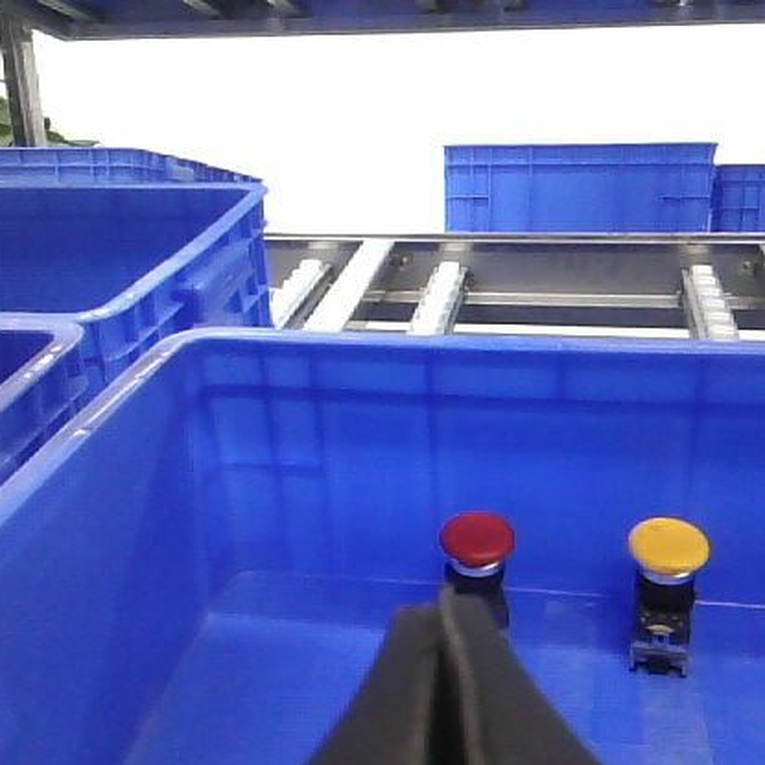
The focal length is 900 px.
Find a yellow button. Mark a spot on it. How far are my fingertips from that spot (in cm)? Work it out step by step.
Where the fingertips would meet: at (442, 668), depth: about 11.7 cm
Yellow button: at (668, 548), depth: about 40.7 cm
Forward = object depth - fingertip depth = 40.7 - 11.7 = 29.0 cm
Right of the fingertips: about 10.3 cm
Down from the fingertips: about 2.4 cm
Distance = sqrt(forward^2 + right^2 + down^2) = sqrt(29.0^2 + 10.3^2 + 2.4^2) = 30.9 cm
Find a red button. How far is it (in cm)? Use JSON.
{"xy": [478, 539], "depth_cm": 41.9}
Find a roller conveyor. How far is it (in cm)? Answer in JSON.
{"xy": [577, 286], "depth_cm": 91.3}
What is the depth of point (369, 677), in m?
0.093
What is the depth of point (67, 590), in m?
0.350
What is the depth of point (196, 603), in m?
0.467
